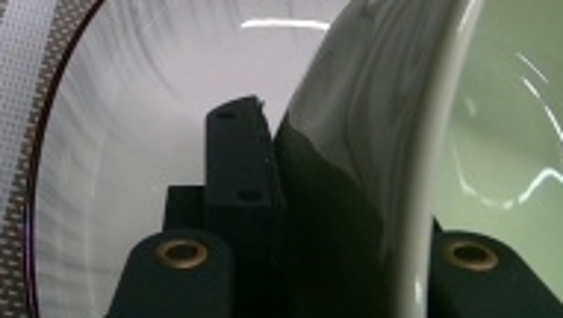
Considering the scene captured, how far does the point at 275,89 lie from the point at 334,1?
3.4 centimetres

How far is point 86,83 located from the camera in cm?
12.4

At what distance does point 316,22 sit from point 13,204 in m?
0.095

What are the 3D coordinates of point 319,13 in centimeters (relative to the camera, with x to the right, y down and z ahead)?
(1.1, -4.1, 18.1)

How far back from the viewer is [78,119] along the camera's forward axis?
0.400ft

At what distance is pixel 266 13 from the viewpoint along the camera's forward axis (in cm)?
17.1

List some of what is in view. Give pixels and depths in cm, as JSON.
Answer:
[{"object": "plate", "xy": [196, 60], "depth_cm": 15.6}]

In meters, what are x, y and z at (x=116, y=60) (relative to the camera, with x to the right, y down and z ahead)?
(-0.036, -0.021, 0.134)

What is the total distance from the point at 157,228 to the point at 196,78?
0.039 metres

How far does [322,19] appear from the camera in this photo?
0.594ft

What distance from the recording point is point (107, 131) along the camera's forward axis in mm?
133

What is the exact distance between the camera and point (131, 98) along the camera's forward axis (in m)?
0.140

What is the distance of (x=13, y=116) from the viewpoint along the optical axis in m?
0.140

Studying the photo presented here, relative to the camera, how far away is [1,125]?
0.138 m
